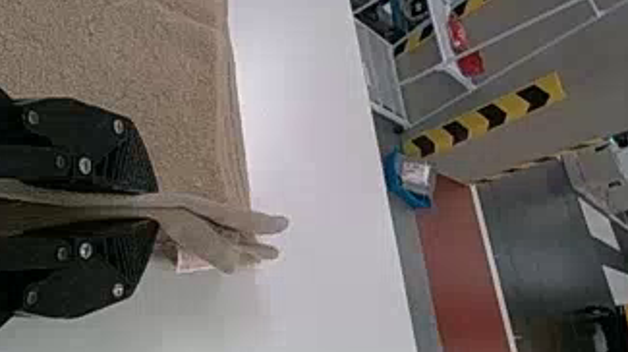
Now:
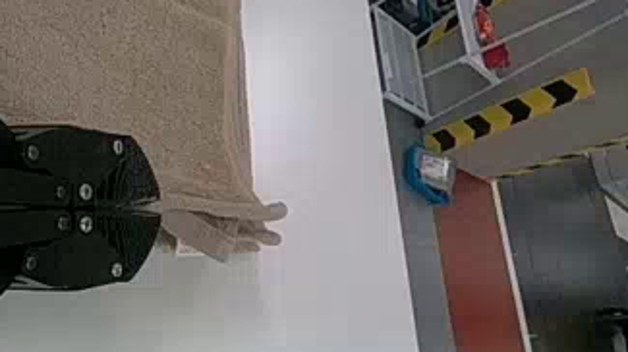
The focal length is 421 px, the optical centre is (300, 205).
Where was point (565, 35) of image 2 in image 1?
[535, 42]
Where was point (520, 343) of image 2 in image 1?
[506, 345]
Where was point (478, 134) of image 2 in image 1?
[456, 139]
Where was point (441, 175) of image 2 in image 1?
[422, 180]
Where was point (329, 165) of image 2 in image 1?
[320, 168]
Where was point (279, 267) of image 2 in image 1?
[274, 274]
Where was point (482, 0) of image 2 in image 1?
[454, 9]
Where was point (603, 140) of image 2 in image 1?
[576, 142]
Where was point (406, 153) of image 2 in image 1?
[387, 160]
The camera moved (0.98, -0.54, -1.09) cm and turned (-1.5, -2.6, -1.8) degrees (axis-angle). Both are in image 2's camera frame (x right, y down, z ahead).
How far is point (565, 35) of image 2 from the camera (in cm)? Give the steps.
Match in image 1: (535, 42)
Lens distortion: small
With the camera's turn undone = (535, 42) rotated by (1.5, 2.6, 1.8) degrees = (569, 33)
Disparity in x = 569 − 565 = 4 px, too small to triangulate
Depth by eye ≈ 182.0 cm
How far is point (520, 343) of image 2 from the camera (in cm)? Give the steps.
Match in image 1: (506, 345)
Lens distortion: small
With the camera's turn undone = (506, 345) rotated by (1.5, 2.6, 1.8) degrees = (524, 343)
Disparity in x = 524 − 520 = 4 px, too small to triangulate
Depth by eye ≈ 249.9 cm
